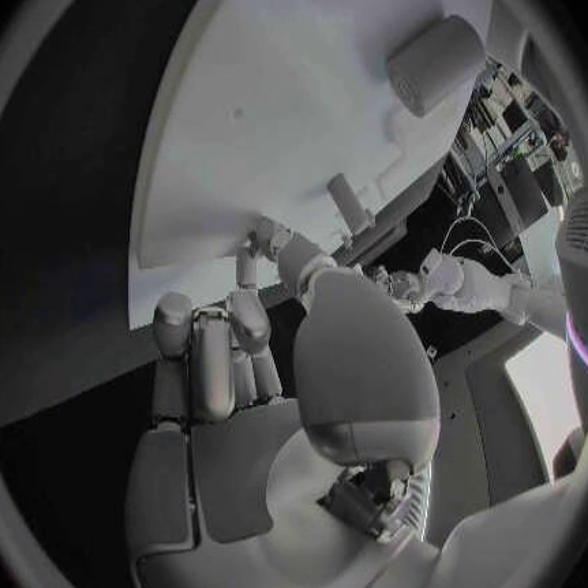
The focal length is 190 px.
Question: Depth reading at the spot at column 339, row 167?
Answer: Approximately 13.4 cm.

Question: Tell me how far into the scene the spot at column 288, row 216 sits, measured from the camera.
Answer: Approximately 15.6 cm.

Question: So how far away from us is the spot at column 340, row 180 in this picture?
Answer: Approximately 13.4 cm.

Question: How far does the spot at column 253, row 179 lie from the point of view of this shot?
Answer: Approximately 9.3 cm.

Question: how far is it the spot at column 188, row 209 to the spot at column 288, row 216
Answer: Approximately 9.3 cm.

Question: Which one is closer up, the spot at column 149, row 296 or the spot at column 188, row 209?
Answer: The spot at column 188, row 209.

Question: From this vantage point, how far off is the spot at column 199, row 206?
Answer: Approximately 8.2 cm.

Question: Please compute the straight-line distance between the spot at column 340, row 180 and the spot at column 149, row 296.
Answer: Approximately 17.7 cm.

